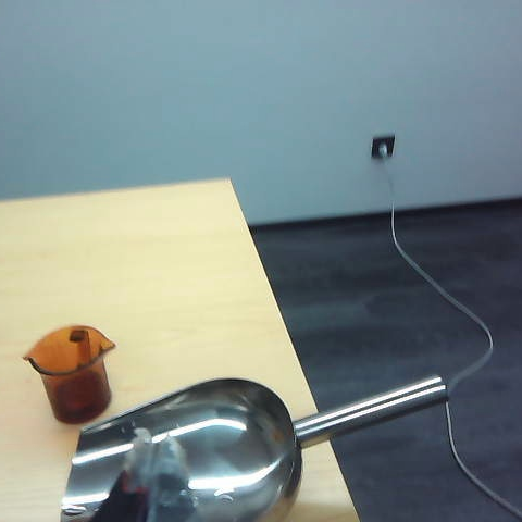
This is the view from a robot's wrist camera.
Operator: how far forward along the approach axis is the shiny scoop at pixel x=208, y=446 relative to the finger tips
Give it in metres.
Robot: 0.170 metres.
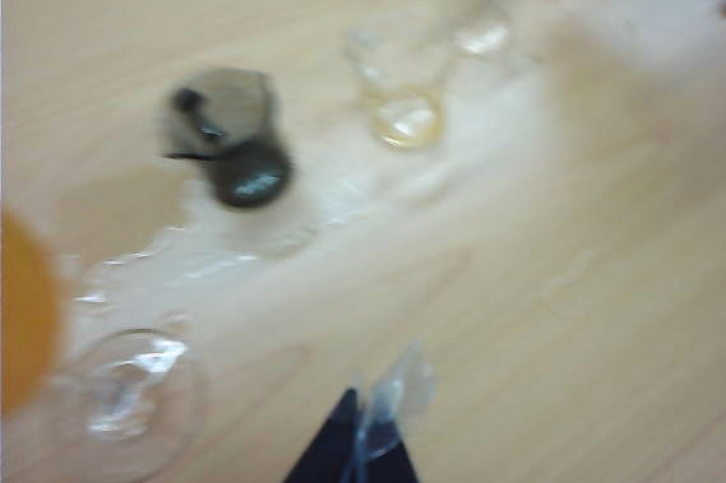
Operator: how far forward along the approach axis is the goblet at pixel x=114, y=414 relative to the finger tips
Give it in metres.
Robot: 0.126 metres.
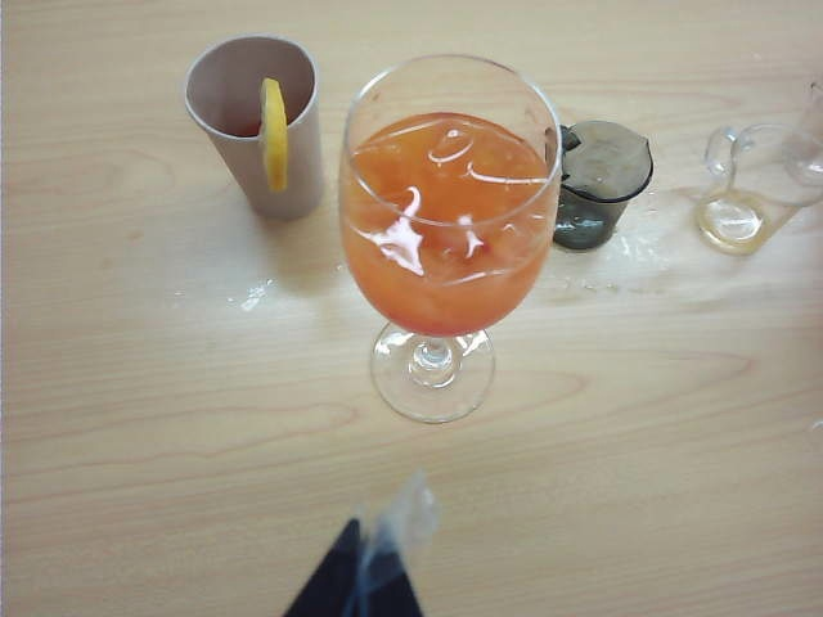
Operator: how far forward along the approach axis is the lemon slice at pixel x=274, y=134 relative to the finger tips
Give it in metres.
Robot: 0.217 metres.
